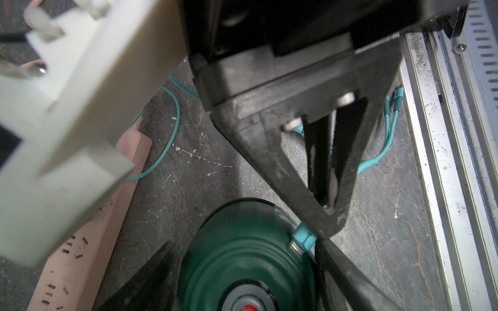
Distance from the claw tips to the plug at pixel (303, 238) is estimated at 30 mm.
